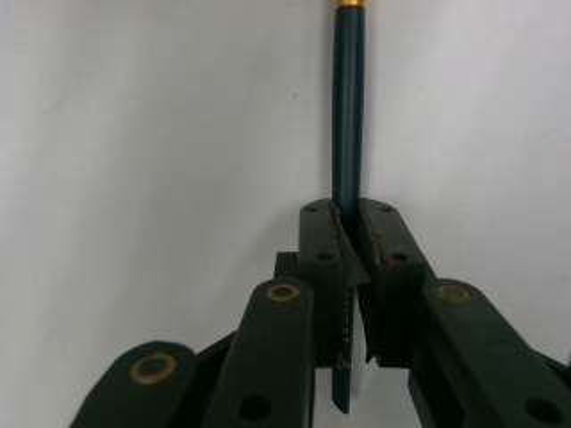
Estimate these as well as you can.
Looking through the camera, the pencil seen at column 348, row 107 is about 3.8 in away.
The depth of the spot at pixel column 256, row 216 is 4.3 in.
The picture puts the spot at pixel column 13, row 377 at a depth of 5.0 in.
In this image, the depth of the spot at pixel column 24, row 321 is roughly 4.8 in.
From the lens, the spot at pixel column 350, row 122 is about 3.8 in away.
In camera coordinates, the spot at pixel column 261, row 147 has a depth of 4.2 in.
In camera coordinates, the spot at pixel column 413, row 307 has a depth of 3.0 in.
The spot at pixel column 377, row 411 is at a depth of 4.3 in.
